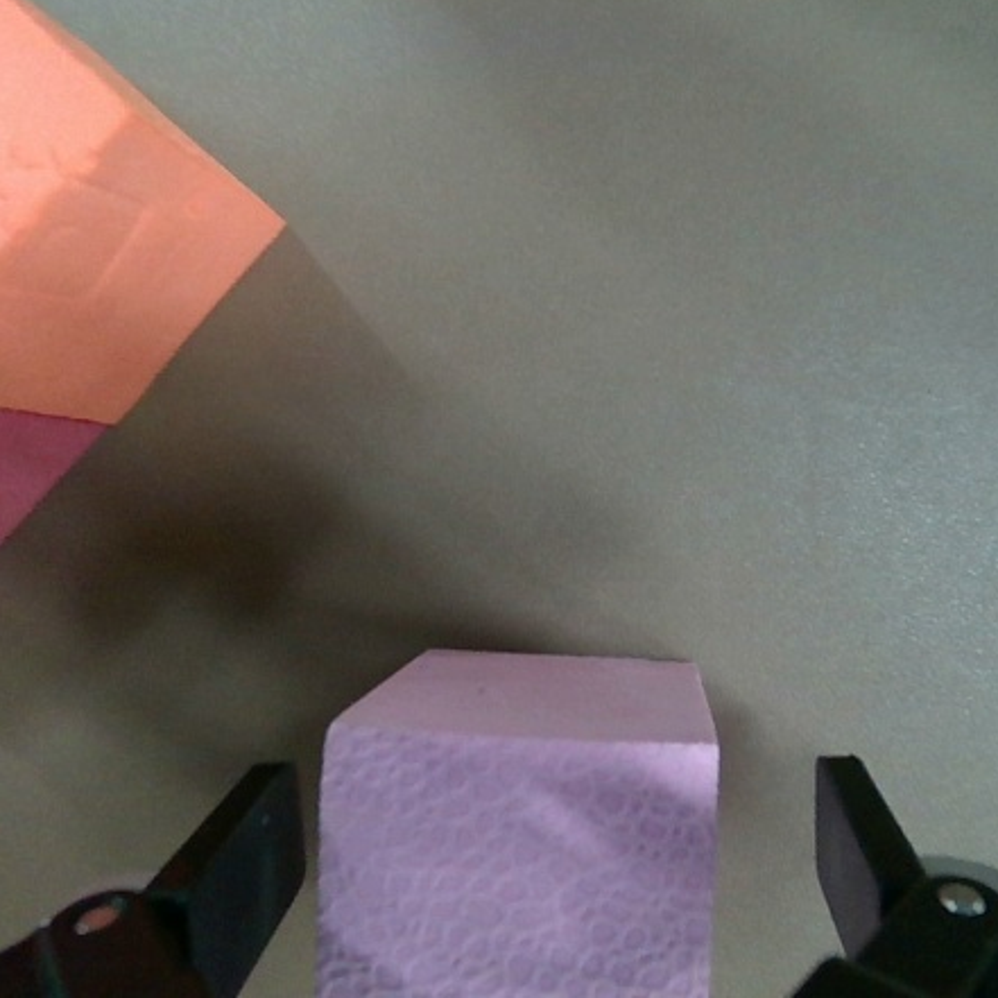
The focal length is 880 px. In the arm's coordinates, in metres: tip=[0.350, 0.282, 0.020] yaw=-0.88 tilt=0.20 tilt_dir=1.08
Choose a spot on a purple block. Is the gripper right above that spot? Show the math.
Purple block: at (519, 799)
Going straight down, the gripper lands at: (560, 777)
Error right in the image ~ -0.001 m
Error up in the image ~ 0.007 m, ignoring height (the point only appears below the landing spot because of the viewpoint)
Image right, in the arm's axes = (cos(yaw), sin(yaw)) = (cos(-0.88), sin(-0.88)) = (0.637, -0.771)
Image up, in the arm's axes = (-sin(yaw), cos(yaw)) = (0.771, 0.637)
Move = error right * image right + error up * image up = -0.001 * (0.637, -0.771) + 0.007 * (0.771, 0.637) = (0.005, 0.005) m
Goal = tip + move = (0.350, 0.282) + (0.005, 0.005) = (0.355, 0.287) m
Length of the move = sqrt(0.005**2 + 0.005**2) = 0.007 m
Lined up (within 0.02 m)? 0.007 < 0.02, so yes
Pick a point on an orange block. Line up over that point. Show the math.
Orange block: at (66, 234)
Going straight down, the gripper lands at: (560, 777)
Error right in the image ~ -0.081 m
Error up in the image ~ 0.100 m
Image right, in the arm's axes = (cos(yaw), sin(yaw)) = (cos(-0.88), sin(-0.88)) = (0.637, -0.771)
Image up, in the arm's axes = (-sin(yaw), cos(yaw)) = (0.771, 0.637)
Move = error right * image right + error up * image up = -0.081 * (0.637, -0.771) + 0.100 * (0.771, 0.637) = (0.026, 0.126) m
Goal = tip + move = (0.350, 0.282) + (0.026, 0.126) = (0.376, 0.408) m
Length of the move = sqrt(0.026**2 + 0.126**2) = 0.129 m
Lined up to begin with (within 0.02 m)? 0.129 >= 0.02, so no
